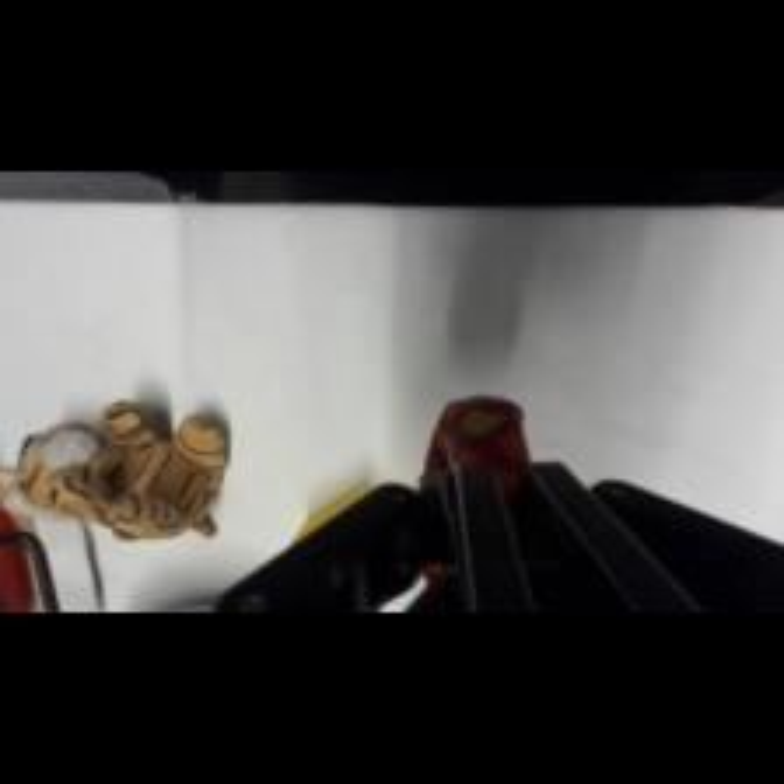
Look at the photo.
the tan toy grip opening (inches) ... 3
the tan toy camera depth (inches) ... 11
